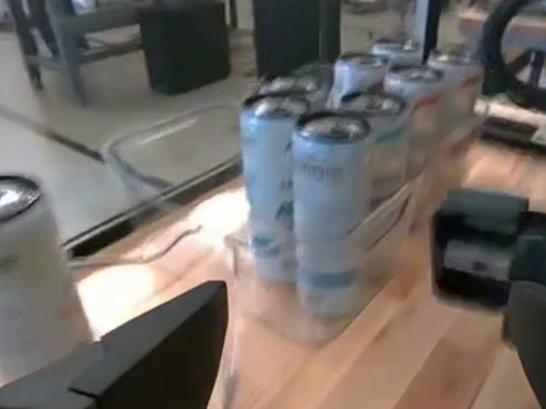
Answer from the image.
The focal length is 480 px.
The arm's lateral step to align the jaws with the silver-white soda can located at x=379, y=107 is 25 mm right.
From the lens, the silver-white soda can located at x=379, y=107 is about 363 mm away.
